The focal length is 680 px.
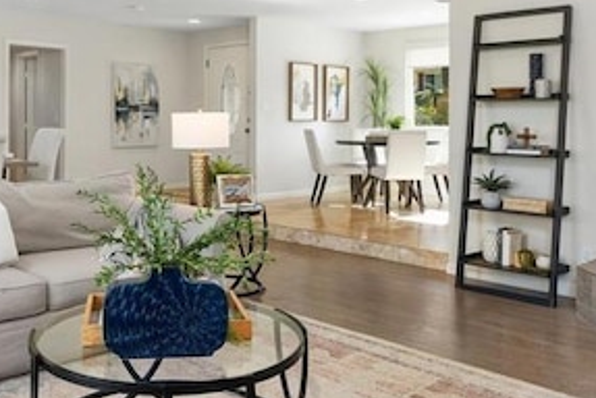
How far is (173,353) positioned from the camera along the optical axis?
215 centimetres

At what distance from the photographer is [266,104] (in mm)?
8309

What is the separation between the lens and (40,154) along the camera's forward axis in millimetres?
6674

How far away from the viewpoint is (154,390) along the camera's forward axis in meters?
1.86

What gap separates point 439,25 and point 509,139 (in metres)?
4.55

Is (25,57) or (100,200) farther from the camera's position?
(25,57)

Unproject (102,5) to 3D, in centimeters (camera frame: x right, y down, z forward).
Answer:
(-217, -215, 720)

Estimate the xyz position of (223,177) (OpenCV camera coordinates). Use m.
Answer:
(-0.54, -0.16, 4.82)

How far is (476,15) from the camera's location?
5.10m

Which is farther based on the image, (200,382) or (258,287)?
(258,287)

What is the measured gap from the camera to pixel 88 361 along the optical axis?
2.07 metres

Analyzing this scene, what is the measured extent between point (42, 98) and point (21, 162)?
2.98 m

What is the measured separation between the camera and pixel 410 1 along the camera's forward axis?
7304 mm

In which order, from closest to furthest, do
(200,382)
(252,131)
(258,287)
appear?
1. (200,382)
2. (258,287)
3. (252,131)

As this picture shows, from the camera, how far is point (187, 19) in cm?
839

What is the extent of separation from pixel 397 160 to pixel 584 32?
2.67 meters

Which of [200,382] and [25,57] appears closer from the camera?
[200,382]

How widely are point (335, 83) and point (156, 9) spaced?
2835mm

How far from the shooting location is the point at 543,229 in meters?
4.98

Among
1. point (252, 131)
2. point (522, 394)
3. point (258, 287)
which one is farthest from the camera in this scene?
point (252, 131)

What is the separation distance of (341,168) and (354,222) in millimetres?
935

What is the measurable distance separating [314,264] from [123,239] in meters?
3.52

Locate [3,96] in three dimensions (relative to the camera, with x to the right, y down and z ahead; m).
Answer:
(-3.44, -1.19, 7.49)
